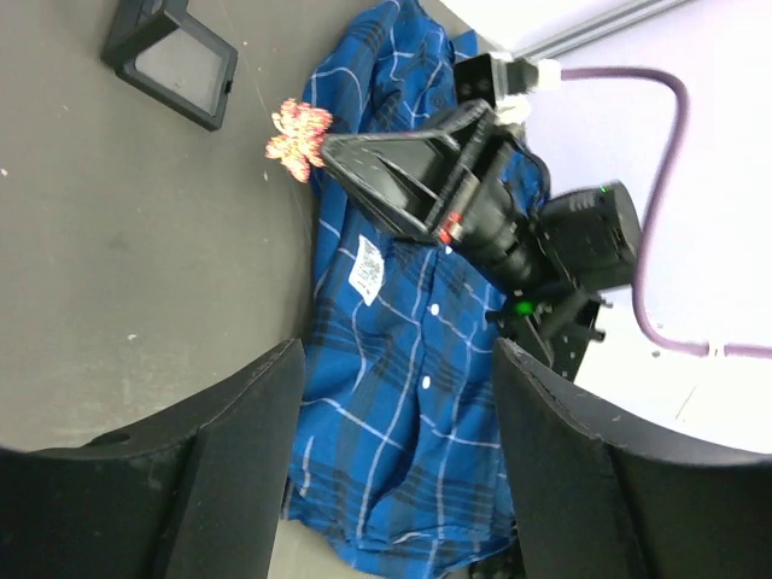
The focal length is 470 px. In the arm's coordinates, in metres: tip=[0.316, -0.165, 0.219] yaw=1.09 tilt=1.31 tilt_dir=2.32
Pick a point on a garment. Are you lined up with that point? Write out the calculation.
Garment: pixel (398, 477)
Where the gripper would land if lowered vertically: (125, 381)
Gap right in the picture ≈ 0.246 m
Gap up in the picture ≈ -0.071 m
Picture right, in the arm's axes = (cos(yaw), sin(yaw)) = (cos(1.09), sin(1.09)) = (0.462, 0.887)
Picture up, in the arm's axes = (-sin(yaw), cos(yaw)) = (-0.887, 0.462)
Move = gap right × picture right + gap up × picture up = 0.246 × (0.462, 0.887) + (-0.071) × (-0.887, 0.462) = (0.177, 0.185) m
New position = tip + move = (0.316, -0.165) + (0.177, 0.185) = (0.493, 0.020) m
Length of the move = √(0.177² + 0.185²) = 0.256 m
Lined up (within 0.02 m)? 0.256 ≥ 0.02, so no
